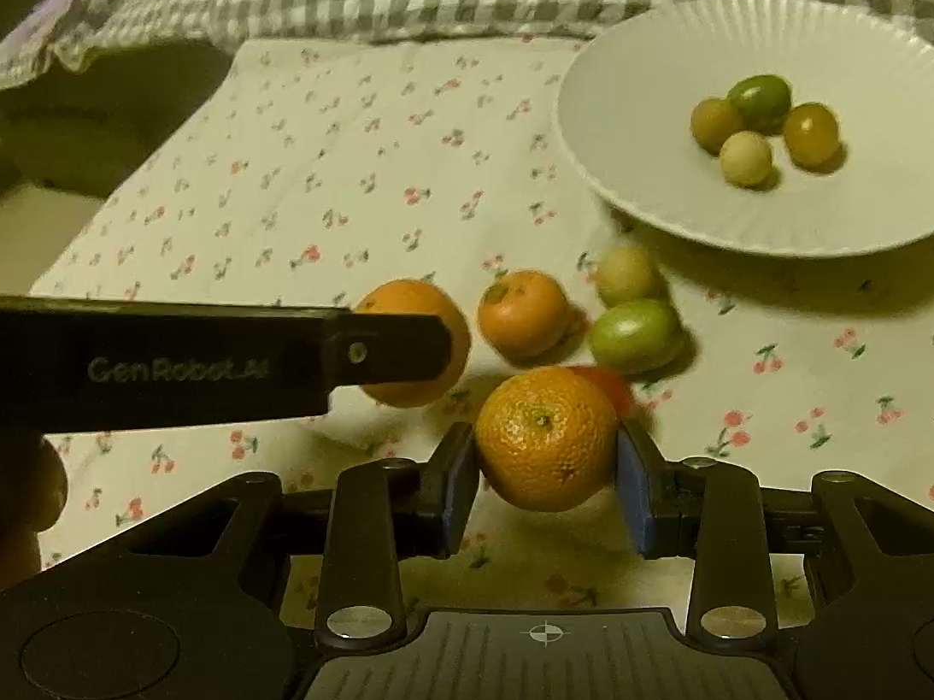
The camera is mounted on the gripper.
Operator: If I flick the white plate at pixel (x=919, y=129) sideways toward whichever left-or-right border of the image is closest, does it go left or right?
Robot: right
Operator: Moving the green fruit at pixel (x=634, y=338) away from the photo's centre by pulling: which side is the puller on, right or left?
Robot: right
